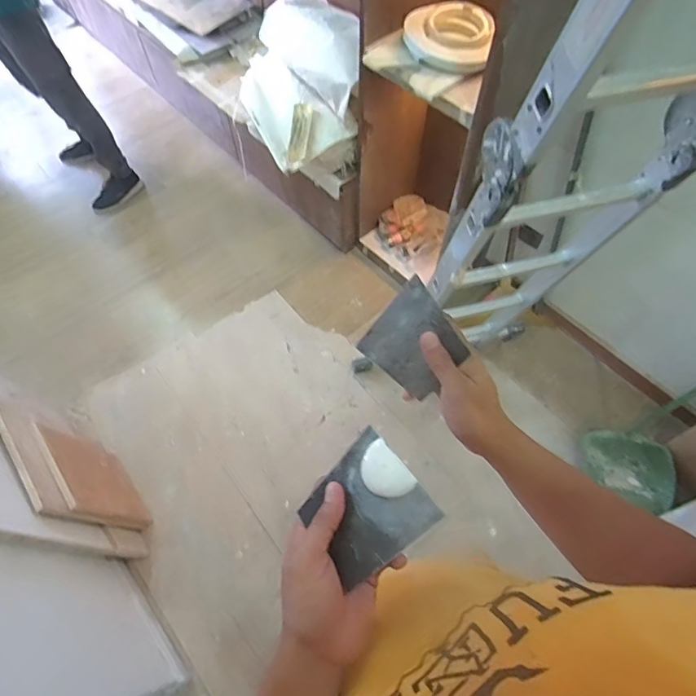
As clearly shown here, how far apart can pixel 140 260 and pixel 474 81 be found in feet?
5.540

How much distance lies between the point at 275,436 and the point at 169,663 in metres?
0.700

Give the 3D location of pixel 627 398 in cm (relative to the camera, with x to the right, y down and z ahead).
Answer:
(101.6, 18.2, 167.7)

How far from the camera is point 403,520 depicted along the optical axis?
35.6 cm

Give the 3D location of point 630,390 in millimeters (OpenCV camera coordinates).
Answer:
(1015, 154, 1656)

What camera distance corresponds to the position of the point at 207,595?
136.2 centimetres

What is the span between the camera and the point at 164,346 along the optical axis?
1.796 m

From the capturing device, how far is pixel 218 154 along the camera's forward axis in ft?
7.477

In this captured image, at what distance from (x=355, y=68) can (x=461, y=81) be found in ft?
1.548

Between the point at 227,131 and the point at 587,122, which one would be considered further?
the point at 227,131

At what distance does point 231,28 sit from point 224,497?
2113mm

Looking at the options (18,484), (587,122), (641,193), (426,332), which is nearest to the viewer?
(426,332)

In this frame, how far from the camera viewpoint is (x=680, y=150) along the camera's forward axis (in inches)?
28.49

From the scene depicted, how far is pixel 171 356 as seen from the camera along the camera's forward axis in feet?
5.830

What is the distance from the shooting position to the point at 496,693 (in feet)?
0.849

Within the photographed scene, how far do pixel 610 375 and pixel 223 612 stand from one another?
1.522 meters

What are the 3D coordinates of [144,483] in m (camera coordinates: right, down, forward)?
(-0.665, 0.444, 1.508)

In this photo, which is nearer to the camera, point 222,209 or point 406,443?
point 406,443

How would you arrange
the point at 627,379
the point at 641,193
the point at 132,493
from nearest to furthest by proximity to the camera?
1. the point at 641,193
2. the point at 132,493
3. the point at 627,379

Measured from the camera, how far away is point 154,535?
143.8 centimetres

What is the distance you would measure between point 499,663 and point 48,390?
6.066 ft

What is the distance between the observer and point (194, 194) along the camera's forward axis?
2.198 m
